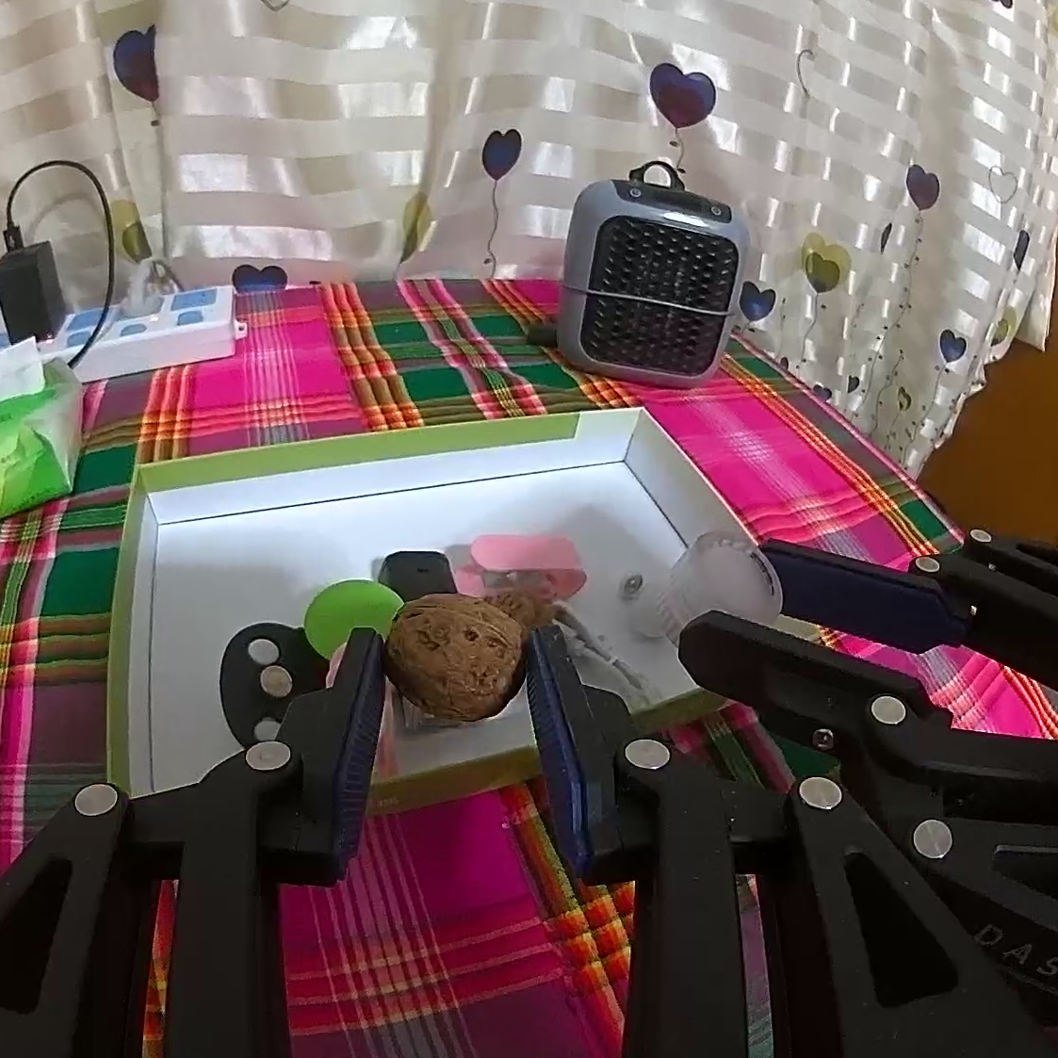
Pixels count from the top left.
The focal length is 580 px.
Question: For an observer opposite the camera and looking at it, does the brown walnut at (x=455, y=655) appear to the right of the grey mini heater at (x=653, y=290)?
Answer: Yes.

Question: If you average the pixel positions of the white power strip at (x=144, y=333) and the grey mini heater at (x=653, y=290), is the result to the left or right of the white power strip at (x=144, y=333)?
Answer: Right.

Question: If this were one lens of a stereo pair, which would show the larger disparity between left and right images: the grey mini heater at (x=653, y=290) or the green round disc at (x=351, y=610)?
Answer: The green round disc.

Question: Compared with the spot now at the image centre, does the white power strip at (x=144, y=333) slip out of the picture earlier or later when the camera turns left?
Answer: Later.

Question: Pushed sideways the long way to the frame's border, which border does the green round disc at (x=351, y=610) hit, right or left?
Answer: Right.

Question: Suppose both were swapped for identical balls at the same spots. Which ball would appear larger, the brown walnut at (x=455, y=655) or the white power strip at (x=144, y=333)?
Answer: The brown walnut.

